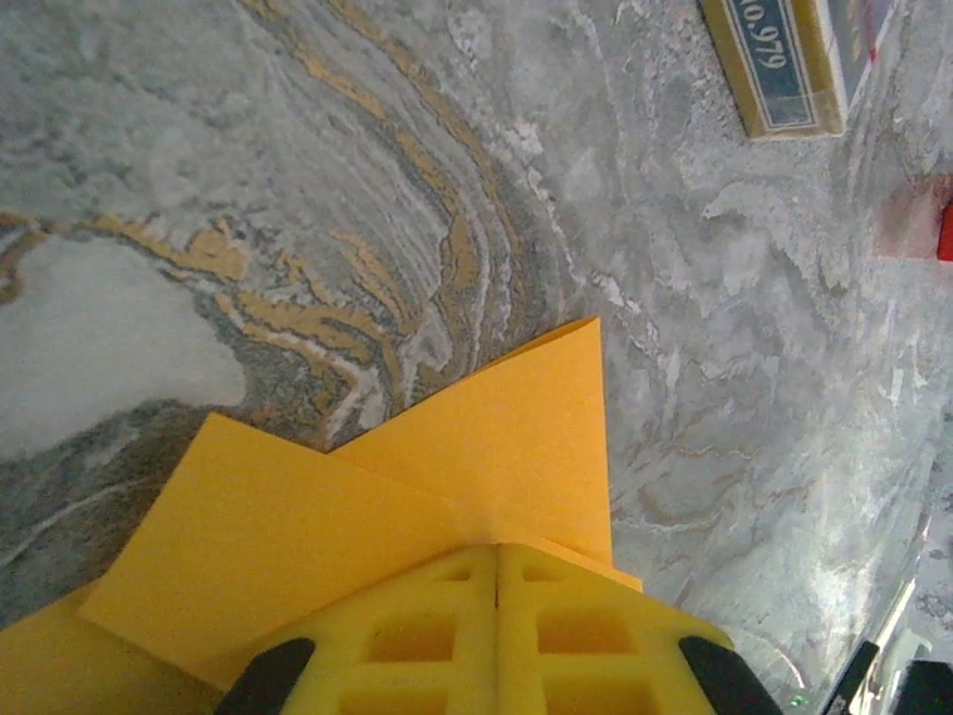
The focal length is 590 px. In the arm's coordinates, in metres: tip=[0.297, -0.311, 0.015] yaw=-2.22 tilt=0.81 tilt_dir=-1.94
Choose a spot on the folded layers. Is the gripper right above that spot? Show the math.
Folded layers: at (507, 432)
Going straight down, the gripper lands at: (483, 572)
Offset right in the picture ≈ 0.002 m
Offset up in the picture ≈ 0.024 m
Picture right, in the arm's axes = (cos(yaw), sin(yaw)) = (cos(-2.22), sin(-2.22)) = (-0.605, -0.797)
Picture up, in the arm's axes = (-sin(yaw), cos(yaw)) = (0.797, -0.605)
Move = offset right × picture right + offset up × picture up = 0.002 × (-0.605, -0.797) + 0.024 × (0.797, -0.605) = (0.018, -0.016) m
New position = tip + move = (0.297, -0.311) + (0.018, -0.016) = (0.315, -0.327) m
Length of the move = √(0.018² + (-0.016)²) = 0.024 m
Lined up (within 0.02 m)? 0.024 ≥ 0.02, so no
